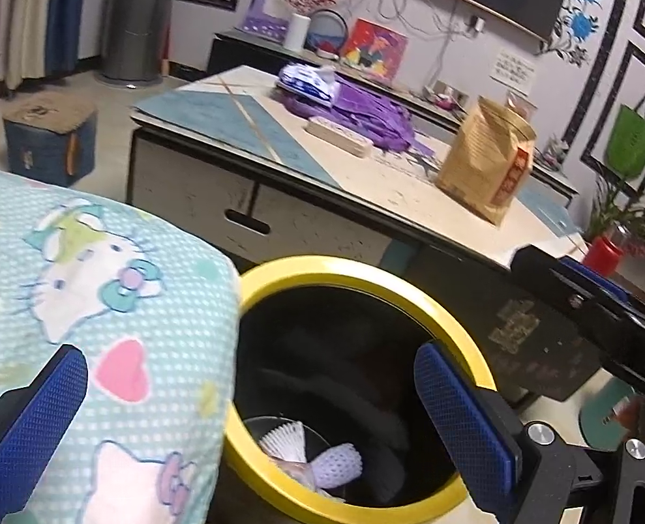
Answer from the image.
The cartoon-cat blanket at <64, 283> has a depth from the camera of 0.195 meters.
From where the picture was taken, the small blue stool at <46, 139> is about 0.944 meters away.
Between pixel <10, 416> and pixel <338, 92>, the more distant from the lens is pixel <338, 92>.
